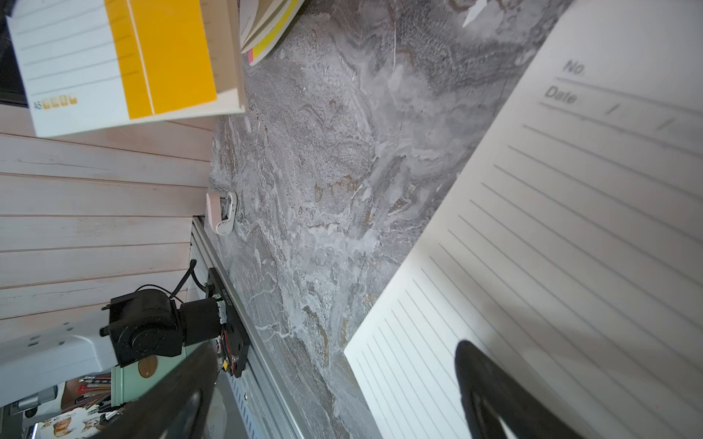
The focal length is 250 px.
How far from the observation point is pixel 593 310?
0.10 metres

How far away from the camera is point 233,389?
39.3 centimetres

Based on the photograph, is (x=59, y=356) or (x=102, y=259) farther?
(x=102, y=259)

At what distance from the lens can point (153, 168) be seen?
54.2cm

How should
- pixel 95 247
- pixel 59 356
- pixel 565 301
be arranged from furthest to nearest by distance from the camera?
pixel 95 247, pixel 59 356, pixel 565 301

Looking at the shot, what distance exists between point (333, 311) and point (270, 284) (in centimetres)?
12.3

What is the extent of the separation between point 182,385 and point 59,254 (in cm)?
67.9

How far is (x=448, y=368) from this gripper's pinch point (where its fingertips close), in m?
0.08

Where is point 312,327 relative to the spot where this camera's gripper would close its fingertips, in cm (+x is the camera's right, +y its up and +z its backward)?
(-2.5, -5.1, -14.4)

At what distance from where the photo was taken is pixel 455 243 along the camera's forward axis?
0.14 metres

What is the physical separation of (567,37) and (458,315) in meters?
0.13

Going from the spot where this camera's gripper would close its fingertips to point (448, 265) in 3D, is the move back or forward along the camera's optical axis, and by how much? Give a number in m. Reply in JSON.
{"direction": "forward", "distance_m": 0.042}

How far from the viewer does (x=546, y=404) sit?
10.6 cm

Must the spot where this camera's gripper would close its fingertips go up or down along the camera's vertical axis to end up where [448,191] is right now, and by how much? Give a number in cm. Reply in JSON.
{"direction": "up", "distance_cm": 6.4}

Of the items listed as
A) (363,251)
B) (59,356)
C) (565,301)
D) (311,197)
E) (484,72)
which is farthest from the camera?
(59,356)

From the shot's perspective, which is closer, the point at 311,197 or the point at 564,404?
the point at 564,404

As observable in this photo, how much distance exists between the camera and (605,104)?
0.306ft

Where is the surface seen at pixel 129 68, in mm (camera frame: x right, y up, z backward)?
(-88, 59, -104)

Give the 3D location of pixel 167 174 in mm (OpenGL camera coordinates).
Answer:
(-388, 89, -562)

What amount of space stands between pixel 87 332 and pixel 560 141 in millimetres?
455

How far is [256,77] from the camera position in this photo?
339 mm

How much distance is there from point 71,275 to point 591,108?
816mm

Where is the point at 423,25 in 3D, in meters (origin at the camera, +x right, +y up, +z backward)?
(0.053, 0.109, -0.151)

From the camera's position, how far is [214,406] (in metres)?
0.62

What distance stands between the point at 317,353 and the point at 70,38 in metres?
0.25

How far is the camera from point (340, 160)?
20.8 centimetres
